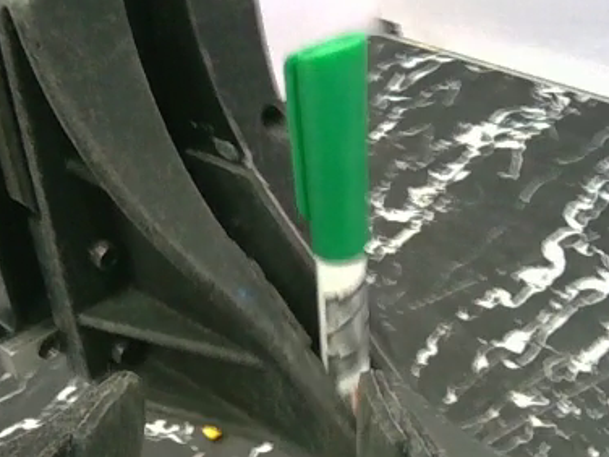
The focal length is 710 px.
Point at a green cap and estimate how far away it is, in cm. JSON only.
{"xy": [327, 70], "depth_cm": 11.2}
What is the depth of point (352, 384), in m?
0.151
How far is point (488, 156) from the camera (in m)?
0.623
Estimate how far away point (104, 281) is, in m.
0.168
